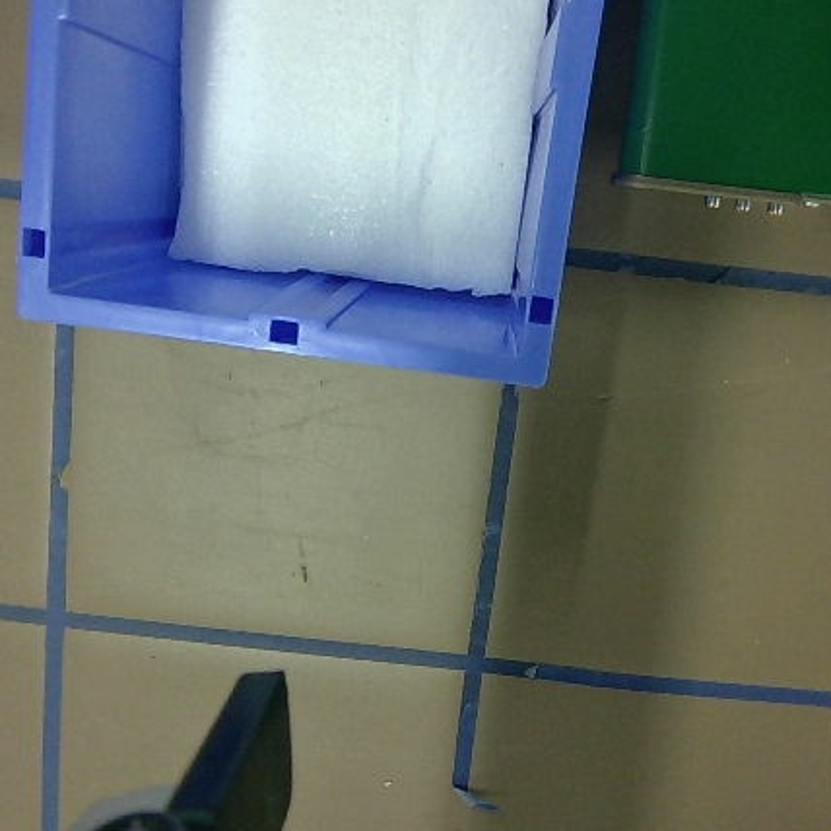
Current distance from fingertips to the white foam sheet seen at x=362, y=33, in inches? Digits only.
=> 13.4
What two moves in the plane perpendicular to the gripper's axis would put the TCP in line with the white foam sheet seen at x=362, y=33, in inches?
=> left by 2.8 and up by 7.3
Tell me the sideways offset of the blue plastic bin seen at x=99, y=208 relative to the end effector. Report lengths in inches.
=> left by 6.7
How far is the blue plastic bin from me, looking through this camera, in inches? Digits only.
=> 14.3
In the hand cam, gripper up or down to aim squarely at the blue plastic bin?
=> up
